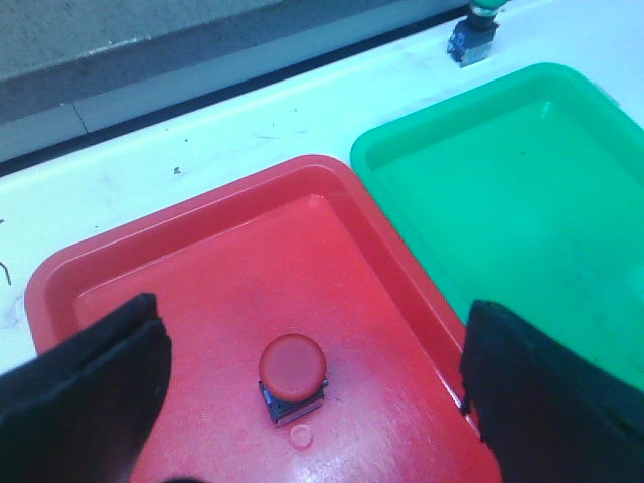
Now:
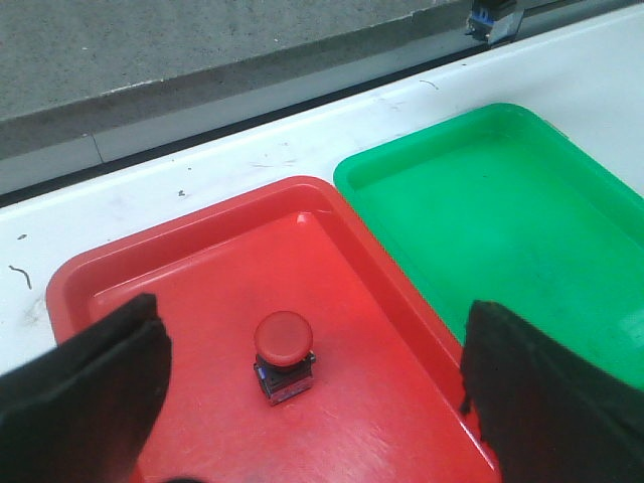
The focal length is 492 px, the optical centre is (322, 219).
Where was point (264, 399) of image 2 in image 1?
[270, 420]
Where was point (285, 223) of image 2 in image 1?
[294, 208]
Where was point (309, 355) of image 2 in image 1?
[321, 382]
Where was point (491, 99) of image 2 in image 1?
[532, 54]
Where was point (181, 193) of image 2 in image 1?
[177, 171]
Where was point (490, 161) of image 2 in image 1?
[529, 133]
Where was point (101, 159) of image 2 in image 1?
[85, 128]
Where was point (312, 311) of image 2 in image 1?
[324, 315]
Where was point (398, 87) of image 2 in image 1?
[426, 38]
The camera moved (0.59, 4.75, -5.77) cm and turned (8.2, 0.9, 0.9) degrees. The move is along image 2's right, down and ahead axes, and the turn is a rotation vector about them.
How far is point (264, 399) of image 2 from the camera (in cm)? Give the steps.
Match in image 1: (270, 420)
Lens distortion: small
Corrected for the turn = (270, 420) rotated by (-8.2, -0.9, -0.9) degrees = (262, 509)
Parallax in y = 509 - 399 = 110 px
Pixels from centre = 509 - 219 = 290 px
Depth = (focal length × move down - pixels from centre × move ahead) / parallax = (492 × 4.75 - 290 × (-5.77)) / 110 = (2337 - (-1673.3)) / 110 = 4010.3 / 110 = 36.5 cm
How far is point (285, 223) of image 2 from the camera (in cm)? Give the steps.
Match in image 1: (294, 208)
Lens distortion: small
Corrected for the turn = (294, 208) rotated by (-8.2, -0.9, -0.9) degrees = (286, 279)
Parallax in y = 279 - 223 = 56 px
Pixels from centre = 279 - 219 = 60 px
Depth = (focal length × move down - pixels from centre × move ahead) / parallax = (492 × 4.75 - 60 × (-5.77)) / 56 = (2337 - (-346.2)) / 56 = 2683.2 / 56 = 47.9 cm
